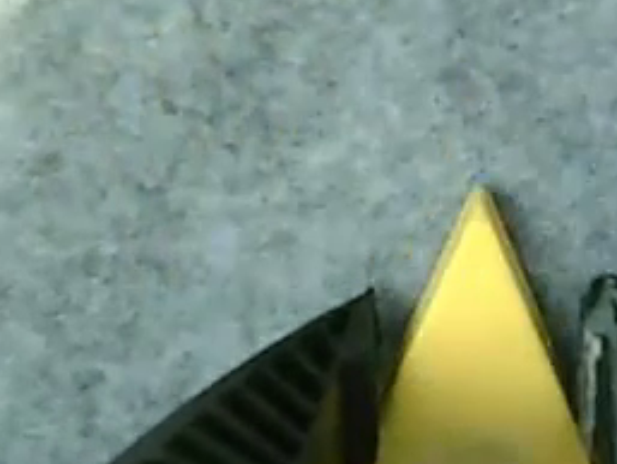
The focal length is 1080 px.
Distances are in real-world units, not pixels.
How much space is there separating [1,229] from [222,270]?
2.5cm

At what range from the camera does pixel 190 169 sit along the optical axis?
0.391 feet

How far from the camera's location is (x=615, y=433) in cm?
9.9

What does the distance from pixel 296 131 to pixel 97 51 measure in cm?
2.2

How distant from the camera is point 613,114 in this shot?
0.108 metres

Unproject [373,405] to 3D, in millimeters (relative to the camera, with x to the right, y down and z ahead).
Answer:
(7, 18, 118)

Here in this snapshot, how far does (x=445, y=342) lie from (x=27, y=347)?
0.161 feet

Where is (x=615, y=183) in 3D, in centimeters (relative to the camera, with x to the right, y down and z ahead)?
(3.2, -0.5, 11.2)

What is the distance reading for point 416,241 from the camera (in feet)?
0.389

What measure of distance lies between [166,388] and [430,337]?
33 mm

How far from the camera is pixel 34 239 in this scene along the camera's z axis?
12.6 centimetres

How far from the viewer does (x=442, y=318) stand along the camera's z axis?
0.117m

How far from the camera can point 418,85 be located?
0.364 feet

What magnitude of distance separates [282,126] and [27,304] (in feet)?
0.123

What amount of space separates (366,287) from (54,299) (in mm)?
36

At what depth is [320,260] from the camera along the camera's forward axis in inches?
4.79

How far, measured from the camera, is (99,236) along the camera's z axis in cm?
12.4

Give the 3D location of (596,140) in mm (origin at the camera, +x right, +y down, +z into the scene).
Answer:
(30, -9, 110)
